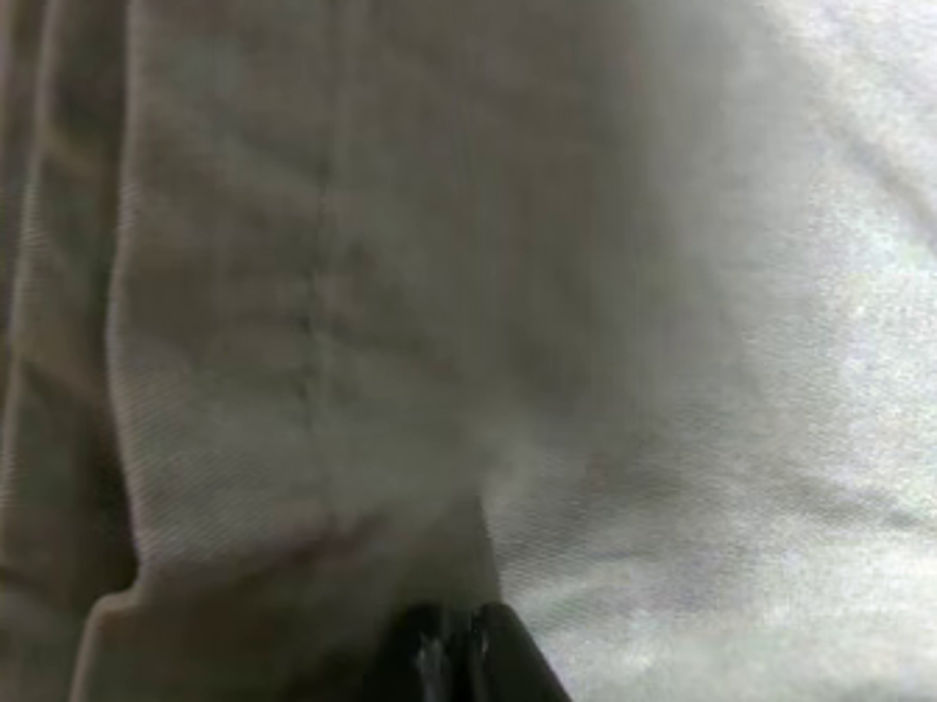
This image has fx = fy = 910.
Describe the move, relative to the hand, that would put the fingertips at the shorts at (815, 246).
Right: 1.8 inches; up: 1.2 inches; forward: 1.5 inches
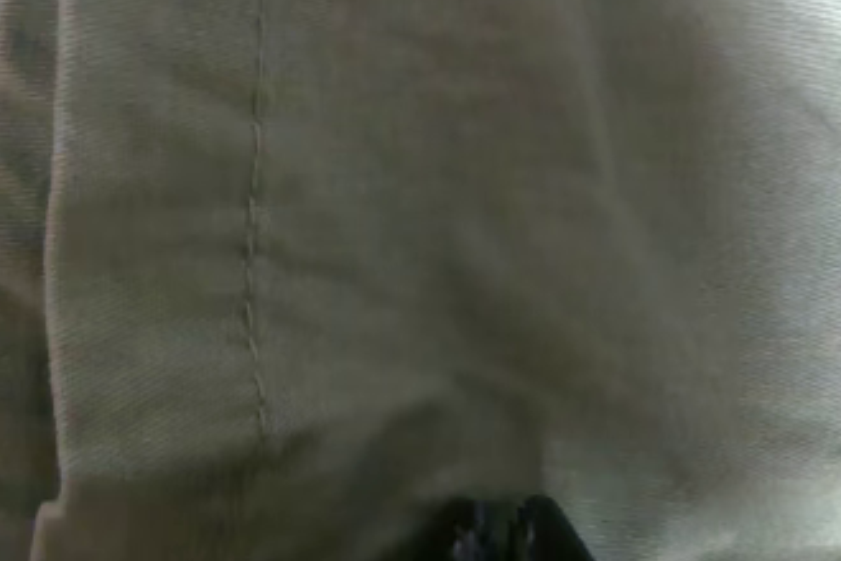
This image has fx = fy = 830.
Describe the move, relative to the hand, that would put the fingertips at the shorts at (702, 169).
Right: 1.0 inches; up: 1.4 inches; forward: 1.0 inches
